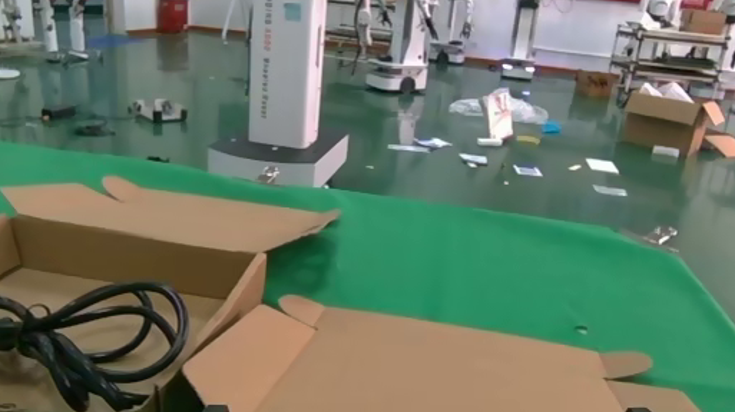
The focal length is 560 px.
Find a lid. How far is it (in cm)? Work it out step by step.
Position in the image: (169, 216)
Endpoints: (3, 188), (306, 234)
Apparent size = √((306 − 3)² + (234 − 188)²) = 306 px
Actual size ≈ 30.2 cm
Depth = focal length × actual size / apparent size = 560 × 30.2 / 306 = 55.3 cm
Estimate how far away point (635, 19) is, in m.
6.399
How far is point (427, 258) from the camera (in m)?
0.624
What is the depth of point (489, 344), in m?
0.468
